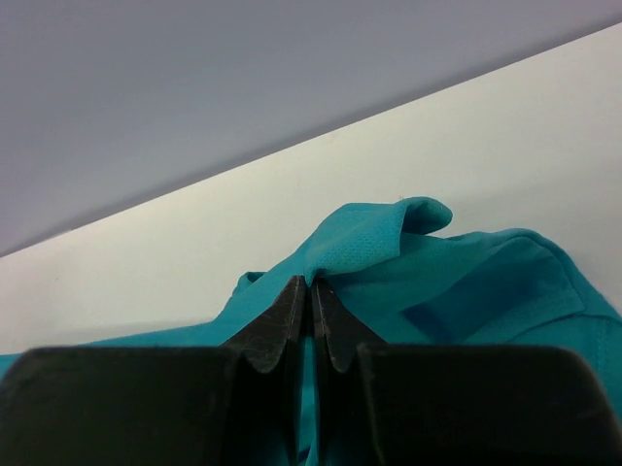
The surface at column 447, row 351 sits 3 centimetres from the camera.
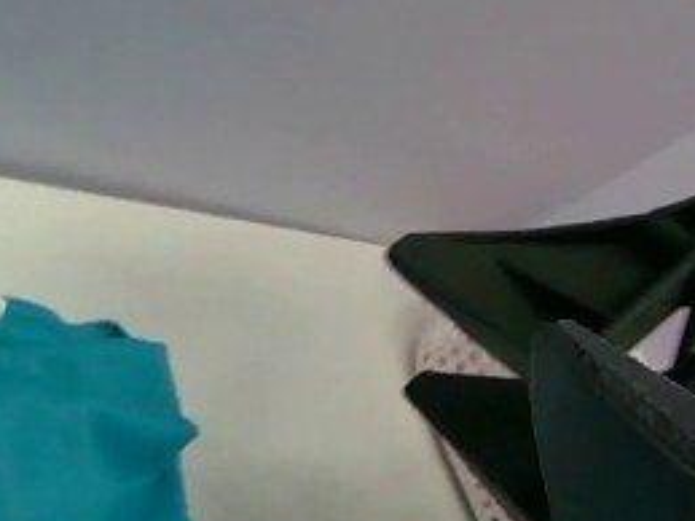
The surface at column 146, row 347 sits 47 centimetres from the camera.
